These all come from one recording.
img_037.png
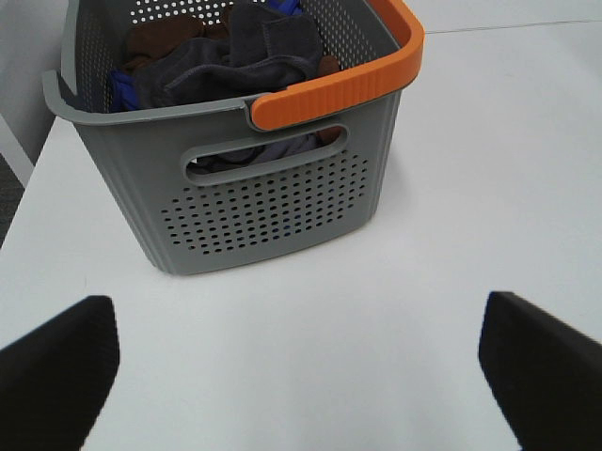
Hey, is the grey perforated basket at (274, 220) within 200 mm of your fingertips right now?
No.

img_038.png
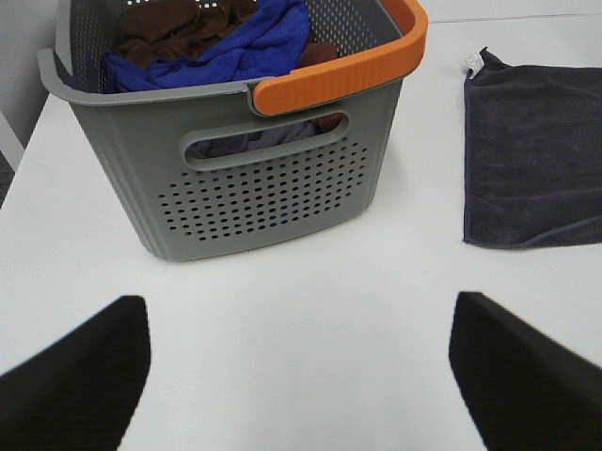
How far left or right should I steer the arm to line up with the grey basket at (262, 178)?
24 mm to the left.

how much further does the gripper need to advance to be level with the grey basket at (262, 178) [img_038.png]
~238 mm.

